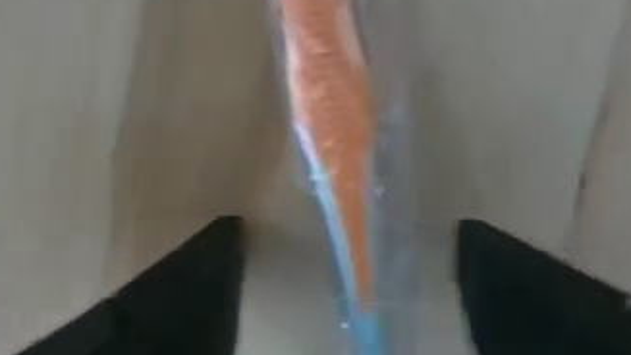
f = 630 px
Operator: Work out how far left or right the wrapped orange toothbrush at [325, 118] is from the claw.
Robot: 0.5 centimetres to the left
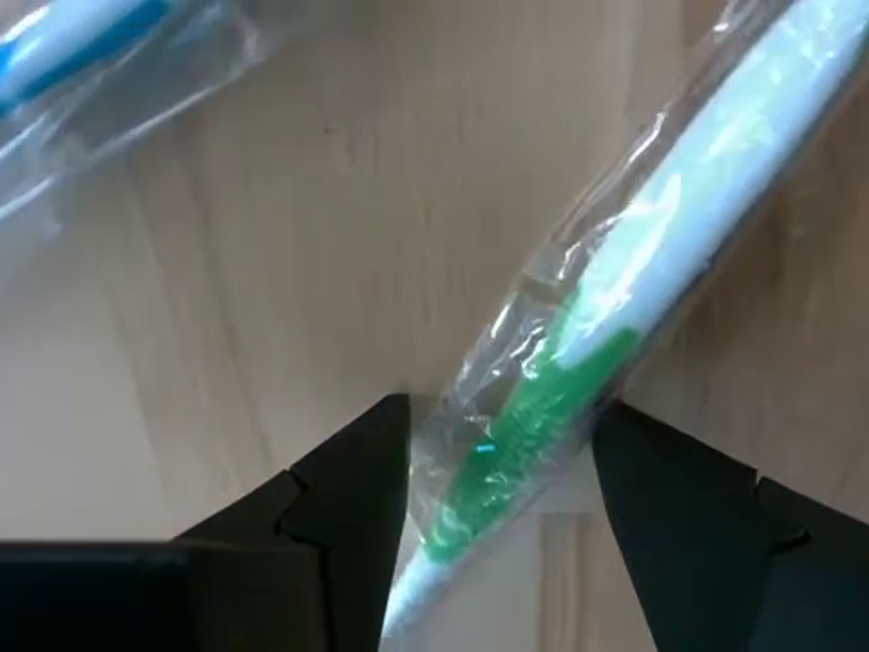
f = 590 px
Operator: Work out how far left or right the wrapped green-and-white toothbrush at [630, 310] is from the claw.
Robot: 1.4 centimetres to the right
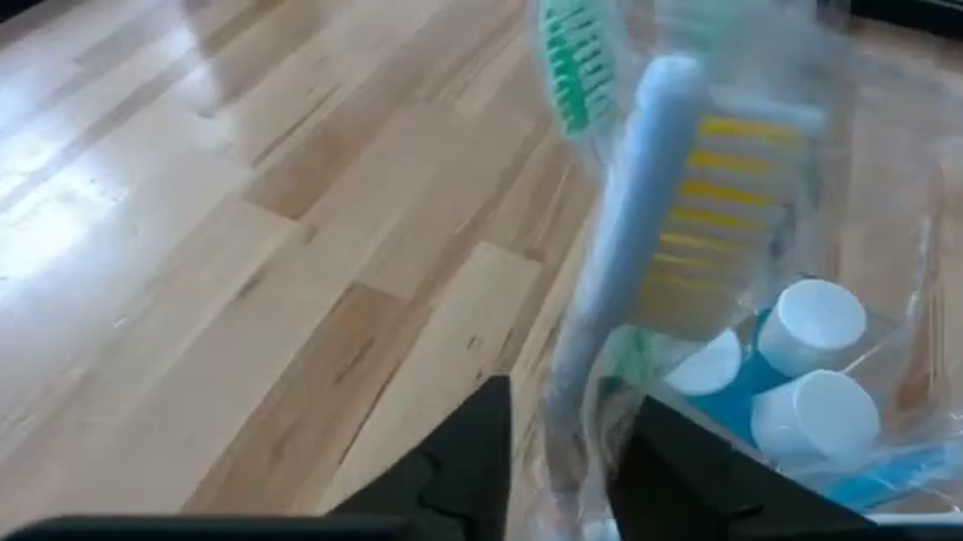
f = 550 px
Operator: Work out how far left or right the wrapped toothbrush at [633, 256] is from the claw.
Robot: 0.7 centimetres to the right
